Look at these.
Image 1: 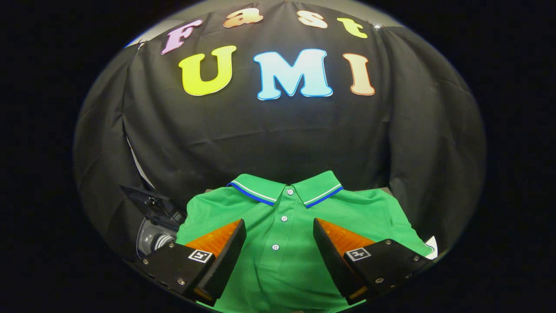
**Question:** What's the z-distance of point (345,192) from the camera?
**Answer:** 20.4 centimetres

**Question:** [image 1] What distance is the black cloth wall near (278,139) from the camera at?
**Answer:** 70.6 centimetres

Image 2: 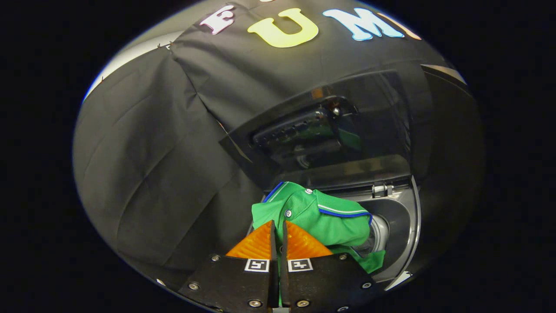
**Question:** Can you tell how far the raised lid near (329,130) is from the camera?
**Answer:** 19.5 centimetres

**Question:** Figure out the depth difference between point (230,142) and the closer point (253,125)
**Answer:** 4.7 centimetres

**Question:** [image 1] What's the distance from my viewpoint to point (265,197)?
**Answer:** 19.3 centimetres

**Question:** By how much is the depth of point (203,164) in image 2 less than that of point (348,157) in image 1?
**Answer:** 11.8 centimetres

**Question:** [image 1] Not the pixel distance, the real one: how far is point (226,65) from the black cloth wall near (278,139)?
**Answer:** 52.1 centimetres

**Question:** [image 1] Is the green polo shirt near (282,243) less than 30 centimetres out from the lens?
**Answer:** yes

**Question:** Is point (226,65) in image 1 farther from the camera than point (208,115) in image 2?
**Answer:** no

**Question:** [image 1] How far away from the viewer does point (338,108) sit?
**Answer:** 60.7 centimetres

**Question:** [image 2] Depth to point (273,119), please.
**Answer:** 21.1 centimetres

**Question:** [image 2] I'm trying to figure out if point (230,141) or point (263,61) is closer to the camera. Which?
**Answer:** point (230,141)

